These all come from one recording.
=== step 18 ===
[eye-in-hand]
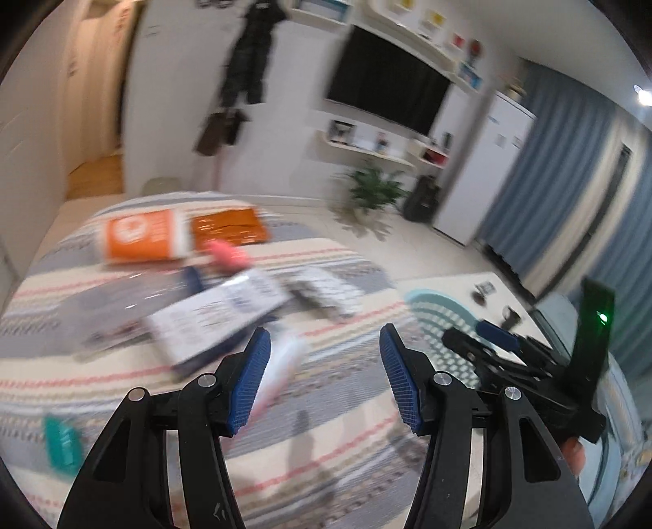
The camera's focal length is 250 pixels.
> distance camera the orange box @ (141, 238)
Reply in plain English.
Maybe 0.222m.
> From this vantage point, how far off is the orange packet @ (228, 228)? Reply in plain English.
Estimated at 0.322m.
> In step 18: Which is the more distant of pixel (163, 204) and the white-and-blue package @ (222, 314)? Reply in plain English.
I think pixel (163, 204).
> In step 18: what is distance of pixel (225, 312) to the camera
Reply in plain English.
That's 0.209m.
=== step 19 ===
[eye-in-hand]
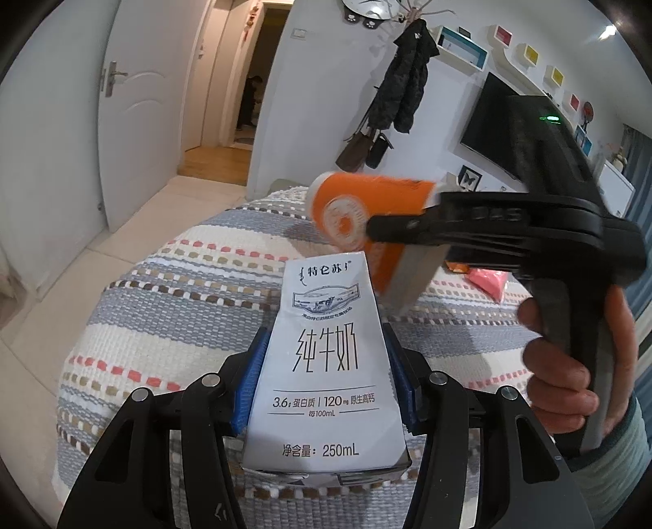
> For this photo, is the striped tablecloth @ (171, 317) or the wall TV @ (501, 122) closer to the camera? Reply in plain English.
Closer: the striped tablecloth
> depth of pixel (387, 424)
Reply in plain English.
0.067m from the camera.
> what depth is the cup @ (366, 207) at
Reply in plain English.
Its depth is about 0.170m.
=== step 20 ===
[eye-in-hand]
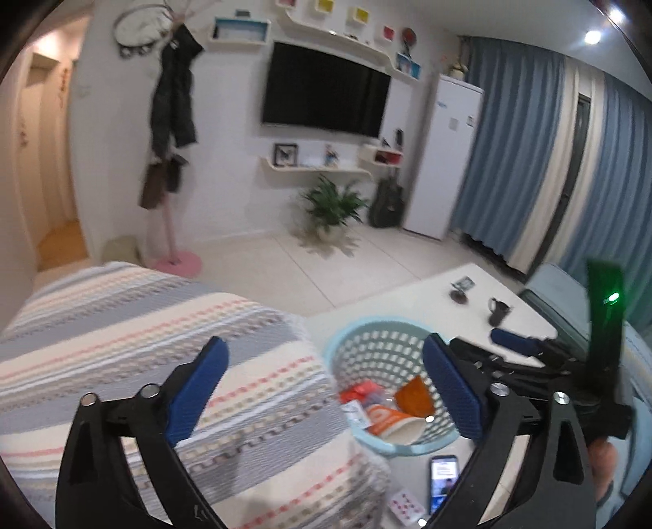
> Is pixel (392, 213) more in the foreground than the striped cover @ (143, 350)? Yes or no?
No.
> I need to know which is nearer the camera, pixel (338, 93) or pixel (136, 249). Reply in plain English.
Pretty sure it's pixel (136, 249).
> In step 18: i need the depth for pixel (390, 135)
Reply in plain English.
1.858m.
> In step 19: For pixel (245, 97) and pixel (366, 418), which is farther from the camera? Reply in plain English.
Pixel (245, 97) sits farther back.
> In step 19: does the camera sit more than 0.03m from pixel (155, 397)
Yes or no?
Yes.
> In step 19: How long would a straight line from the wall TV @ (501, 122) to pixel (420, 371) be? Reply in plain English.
Around 1.997m.
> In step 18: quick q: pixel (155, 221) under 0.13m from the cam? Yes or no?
No.
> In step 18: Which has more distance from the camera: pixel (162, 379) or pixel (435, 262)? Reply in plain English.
Farther: pixel (435, 262)
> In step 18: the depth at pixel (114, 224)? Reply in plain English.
It's about 0.207m away.
